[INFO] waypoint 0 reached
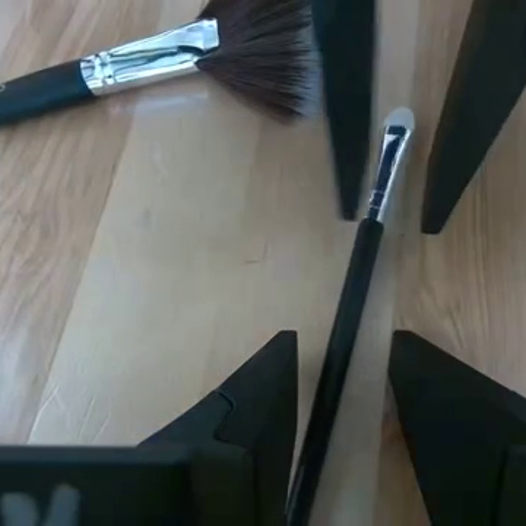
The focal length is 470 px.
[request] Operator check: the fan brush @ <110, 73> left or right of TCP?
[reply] The fan brush @ <110, 73>? left.
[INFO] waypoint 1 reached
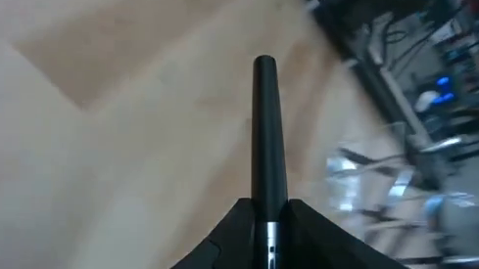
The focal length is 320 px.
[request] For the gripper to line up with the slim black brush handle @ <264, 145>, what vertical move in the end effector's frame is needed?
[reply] 2.1 cm up.
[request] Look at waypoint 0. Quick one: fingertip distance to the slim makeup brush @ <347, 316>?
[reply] About 1.5 cm straight-line.
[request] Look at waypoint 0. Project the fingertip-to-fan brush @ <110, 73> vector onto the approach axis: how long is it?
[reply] That'd be 4.1 cm.
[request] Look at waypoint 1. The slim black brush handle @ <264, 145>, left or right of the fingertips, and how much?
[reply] For the slim black brush handle @ <264, 145>: 0.2 cm to the left.
